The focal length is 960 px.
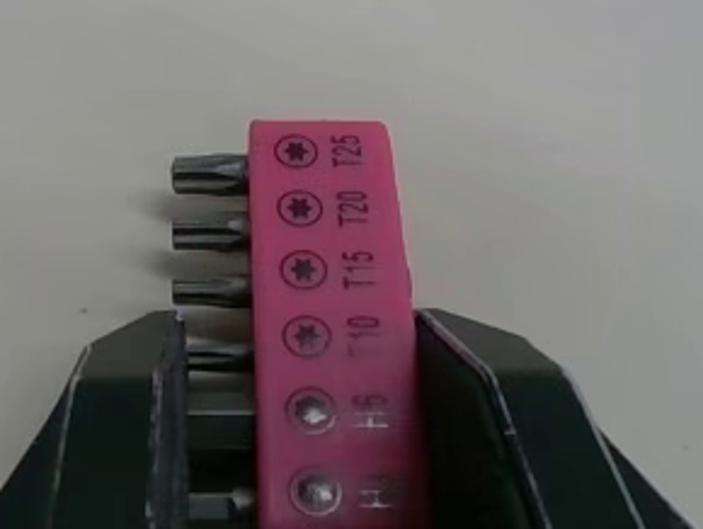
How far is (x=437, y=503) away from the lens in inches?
3.24

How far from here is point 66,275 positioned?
10.3 centimetres

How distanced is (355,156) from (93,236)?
0.102 feet

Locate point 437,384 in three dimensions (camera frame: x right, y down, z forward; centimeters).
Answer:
(0.7, 1.1, 8.4)

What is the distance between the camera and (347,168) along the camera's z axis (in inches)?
4.00

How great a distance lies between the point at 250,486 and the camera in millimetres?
88

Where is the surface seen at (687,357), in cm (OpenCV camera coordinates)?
(3.6, 1.0, 10.4)

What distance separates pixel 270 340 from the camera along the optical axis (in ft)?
0.296

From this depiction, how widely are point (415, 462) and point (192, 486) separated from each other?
21 millimetres

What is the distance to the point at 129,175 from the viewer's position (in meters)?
0.112

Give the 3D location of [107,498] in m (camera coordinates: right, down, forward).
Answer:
(-0.017, 0.016, 0.063)

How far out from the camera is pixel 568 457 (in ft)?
0.223

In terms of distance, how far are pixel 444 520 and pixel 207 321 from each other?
0.111ft

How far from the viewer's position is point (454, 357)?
8.1 cm

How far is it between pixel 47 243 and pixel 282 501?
4.4cm

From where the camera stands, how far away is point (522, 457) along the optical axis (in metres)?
0.068

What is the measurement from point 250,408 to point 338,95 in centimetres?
4.7

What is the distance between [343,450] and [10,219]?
51mm
